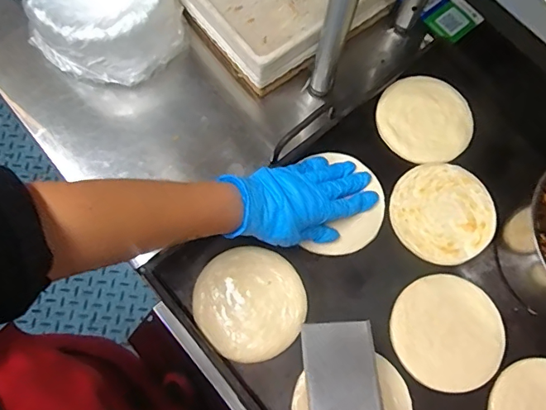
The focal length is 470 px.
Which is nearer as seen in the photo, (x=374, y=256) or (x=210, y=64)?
(x=374, y=256)

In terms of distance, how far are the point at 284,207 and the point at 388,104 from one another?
23.0 cm

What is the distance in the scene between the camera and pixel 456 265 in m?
0.55

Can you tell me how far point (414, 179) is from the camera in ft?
1.90

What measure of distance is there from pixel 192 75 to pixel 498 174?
0.42 m

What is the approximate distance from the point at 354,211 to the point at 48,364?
36.0 cm

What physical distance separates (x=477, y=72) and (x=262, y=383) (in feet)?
1.63

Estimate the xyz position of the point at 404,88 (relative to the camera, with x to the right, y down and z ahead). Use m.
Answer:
(0.173, -0.153, 0.616)

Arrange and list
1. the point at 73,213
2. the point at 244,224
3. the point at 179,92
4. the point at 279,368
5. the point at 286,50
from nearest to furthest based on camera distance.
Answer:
the point at 73,213 < the point at 244,224 < the point at 279,368 < the point at 286,50 < the point at 179,92

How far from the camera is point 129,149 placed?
1.988 ft

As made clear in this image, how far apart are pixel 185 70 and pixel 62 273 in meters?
0.38

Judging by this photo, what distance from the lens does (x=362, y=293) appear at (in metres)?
0.54

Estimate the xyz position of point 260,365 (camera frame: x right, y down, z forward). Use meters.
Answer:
(-0.014, 0.176, 0.516)

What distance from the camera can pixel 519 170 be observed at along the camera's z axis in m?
0.59

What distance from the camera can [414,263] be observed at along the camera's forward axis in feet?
1.81

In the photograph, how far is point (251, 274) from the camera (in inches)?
21.05

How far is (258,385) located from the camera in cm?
51.4

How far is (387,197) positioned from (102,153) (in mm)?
363

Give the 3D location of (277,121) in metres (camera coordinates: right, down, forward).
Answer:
(0.006, -0.111, 0.621)

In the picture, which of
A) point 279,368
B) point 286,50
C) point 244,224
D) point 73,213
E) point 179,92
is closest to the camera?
point 73,213

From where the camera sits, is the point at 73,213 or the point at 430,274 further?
the point at 430,274

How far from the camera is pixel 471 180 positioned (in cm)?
58.3

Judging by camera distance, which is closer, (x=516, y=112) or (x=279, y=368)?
(x=279, y=368)
